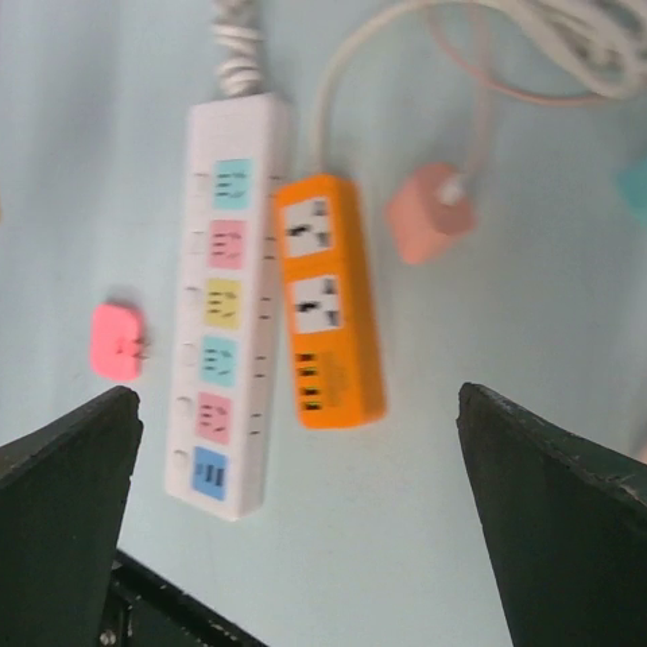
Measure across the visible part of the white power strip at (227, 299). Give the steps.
Actual size ~ 29.8 cm
Endpoints: (213, 514), (241, 97)
Apparent size = sqrt((241 - 213)**2 + (514 - 97)**2) = 418 px
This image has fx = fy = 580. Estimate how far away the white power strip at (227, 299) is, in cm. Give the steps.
Depth = focal length * actual size / apparent size = 580 * 29.8 / 418 = 41.3 cm
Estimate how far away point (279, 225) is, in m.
0.381
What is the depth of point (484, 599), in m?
0.338
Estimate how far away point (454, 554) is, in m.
0.348
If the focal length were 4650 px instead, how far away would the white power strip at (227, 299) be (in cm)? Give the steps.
Depth = focal length * actual size / apparent size = 4650 * 29.8 / 418 = 331.5 cm
